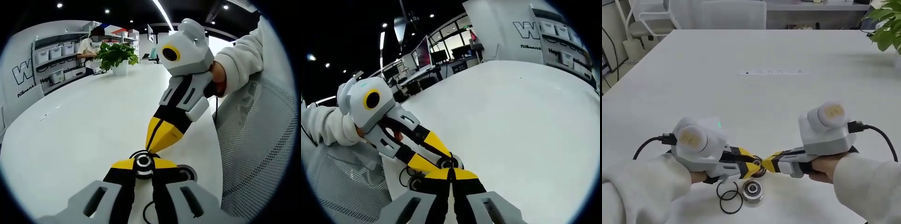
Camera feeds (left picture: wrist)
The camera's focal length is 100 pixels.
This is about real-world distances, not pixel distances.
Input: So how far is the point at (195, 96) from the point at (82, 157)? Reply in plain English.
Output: The point at (195, 96) and the point at (82, 157) sit about 204 mm from each other.
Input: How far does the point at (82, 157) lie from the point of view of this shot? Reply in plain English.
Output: Judging by eye, the point at (82, 157) is 139 mm from the camera.
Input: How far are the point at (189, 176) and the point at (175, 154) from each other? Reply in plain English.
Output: Taking depth into account, the point at (189, 176) and the point at (175, 154) are 54 mm apart.
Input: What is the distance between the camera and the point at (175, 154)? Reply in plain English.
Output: From the lens, the point at (175, 154) is about 150 mm away.
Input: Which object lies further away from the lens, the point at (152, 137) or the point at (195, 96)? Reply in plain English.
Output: When the point at (152, 137) and the point at (195, 96) are compared by camera distance, the farther is the point at (152, 137).
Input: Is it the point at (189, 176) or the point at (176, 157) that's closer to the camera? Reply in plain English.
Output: Of the point at (189, 176) and the point at (176, 157), the lower depth value goes to the point at (189, 176).
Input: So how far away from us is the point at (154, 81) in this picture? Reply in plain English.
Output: The camera sees the point at (154, 81) at a depth of 531 mm.
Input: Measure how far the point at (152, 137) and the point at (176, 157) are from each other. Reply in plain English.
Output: Measured in 3D, the distance from the point at (152, 137) to the point at (176, 157) is 59 mm.
